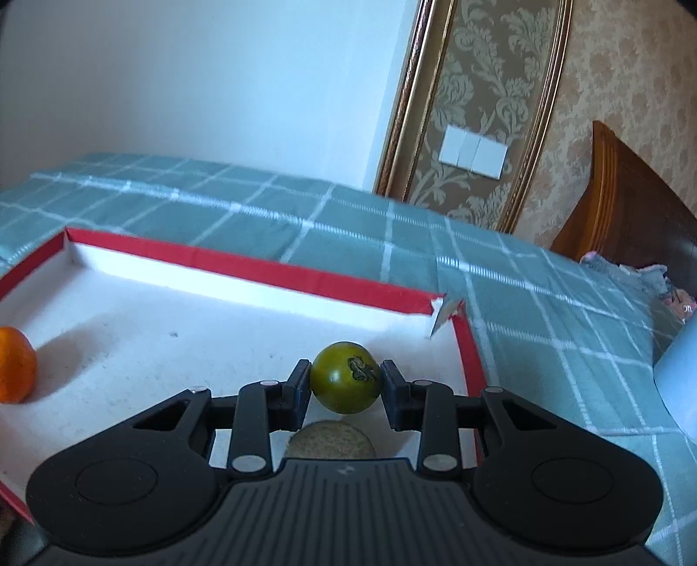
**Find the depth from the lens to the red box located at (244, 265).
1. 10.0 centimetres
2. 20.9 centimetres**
2

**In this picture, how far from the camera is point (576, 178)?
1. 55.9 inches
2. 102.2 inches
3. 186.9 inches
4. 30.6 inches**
4

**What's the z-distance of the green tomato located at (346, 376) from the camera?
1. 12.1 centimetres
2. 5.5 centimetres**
1

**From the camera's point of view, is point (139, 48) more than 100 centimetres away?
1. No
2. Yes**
1

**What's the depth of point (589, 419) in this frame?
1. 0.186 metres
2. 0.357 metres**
1

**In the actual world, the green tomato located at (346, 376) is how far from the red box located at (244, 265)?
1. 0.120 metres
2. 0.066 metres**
1

